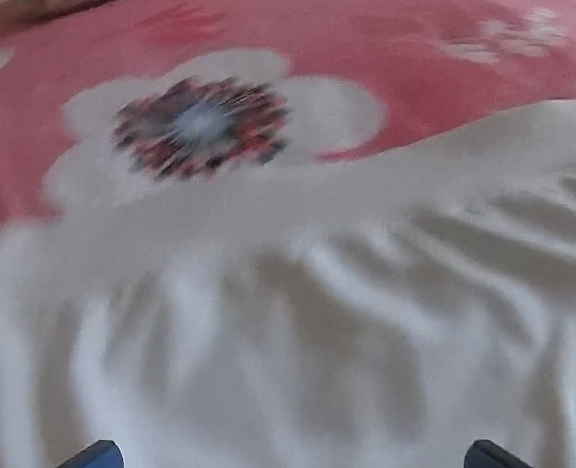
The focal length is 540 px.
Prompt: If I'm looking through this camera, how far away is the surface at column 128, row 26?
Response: 566 mm

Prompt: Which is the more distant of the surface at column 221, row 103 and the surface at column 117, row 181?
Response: the surface at column 221, row 103

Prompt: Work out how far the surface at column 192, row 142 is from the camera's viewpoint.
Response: 380 mm

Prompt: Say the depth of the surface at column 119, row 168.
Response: 364 mm

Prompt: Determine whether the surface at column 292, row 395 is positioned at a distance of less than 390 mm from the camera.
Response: yes

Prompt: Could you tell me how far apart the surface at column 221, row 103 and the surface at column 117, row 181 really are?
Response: 108 mm

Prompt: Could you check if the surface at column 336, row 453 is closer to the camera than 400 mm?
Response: yes

